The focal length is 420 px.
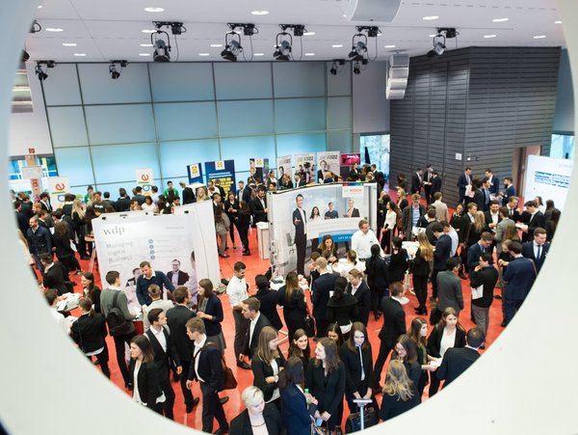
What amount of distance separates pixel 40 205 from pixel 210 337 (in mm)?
5995

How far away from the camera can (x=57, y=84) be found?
11977 mm

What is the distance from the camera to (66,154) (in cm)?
1244

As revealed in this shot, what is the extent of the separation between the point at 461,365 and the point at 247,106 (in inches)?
470

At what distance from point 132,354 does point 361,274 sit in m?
2.58

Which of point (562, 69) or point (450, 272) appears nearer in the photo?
point (450, 272)

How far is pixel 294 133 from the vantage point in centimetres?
1453

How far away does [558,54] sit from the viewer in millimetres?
12281

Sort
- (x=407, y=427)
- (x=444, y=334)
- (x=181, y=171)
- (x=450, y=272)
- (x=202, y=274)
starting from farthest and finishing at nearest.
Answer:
1. (x=181, y=171)
2. (x=202, y=274)
3. (x=450, y=272)
4. (x=444, y=334)
5. (x=407, y=427)

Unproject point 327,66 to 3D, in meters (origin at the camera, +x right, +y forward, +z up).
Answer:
(1.31, 14.44, 5.21)

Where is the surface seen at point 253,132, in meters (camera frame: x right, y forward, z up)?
(-1.18, 14.04, 2.84)

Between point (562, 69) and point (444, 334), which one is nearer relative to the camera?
point (444, 334)

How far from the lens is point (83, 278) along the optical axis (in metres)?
4.88

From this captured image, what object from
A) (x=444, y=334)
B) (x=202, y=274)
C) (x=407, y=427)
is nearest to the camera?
(x=407, y=427)

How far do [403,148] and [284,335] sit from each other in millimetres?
10788

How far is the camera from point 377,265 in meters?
5.62

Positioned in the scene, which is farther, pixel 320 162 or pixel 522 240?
pixel 320 162

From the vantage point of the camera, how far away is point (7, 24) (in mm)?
638

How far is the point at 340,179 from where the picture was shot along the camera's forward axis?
13.2 metres

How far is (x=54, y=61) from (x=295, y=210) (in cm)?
854

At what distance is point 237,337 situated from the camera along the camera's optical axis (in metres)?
5.06

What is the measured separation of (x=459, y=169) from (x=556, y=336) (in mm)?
12271

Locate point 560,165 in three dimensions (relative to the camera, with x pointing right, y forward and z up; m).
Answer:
(5.87, 9.08, 1.13)
